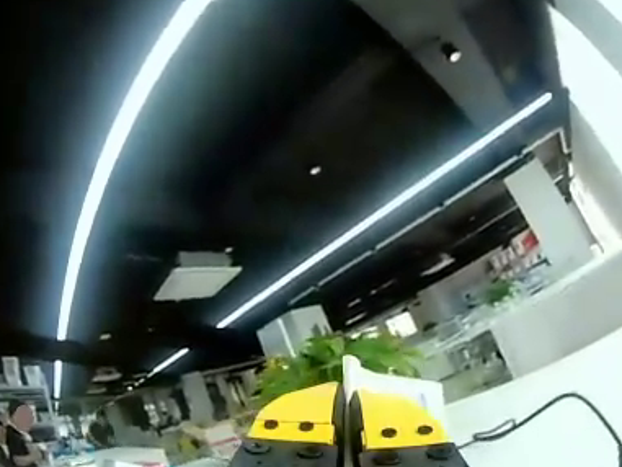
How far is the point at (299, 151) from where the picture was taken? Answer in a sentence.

It's about 9.7 ft away.

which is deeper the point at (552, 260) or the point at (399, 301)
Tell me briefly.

The point at (399, 301), I'd say.

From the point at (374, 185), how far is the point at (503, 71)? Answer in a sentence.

My estimate is 6.0 ft.

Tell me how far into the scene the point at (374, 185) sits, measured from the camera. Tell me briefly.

About 12.2 ft from the camera.

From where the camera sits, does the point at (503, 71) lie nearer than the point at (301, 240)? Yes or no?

Yes.

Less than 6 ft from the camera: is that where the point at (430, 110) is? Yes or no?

No.

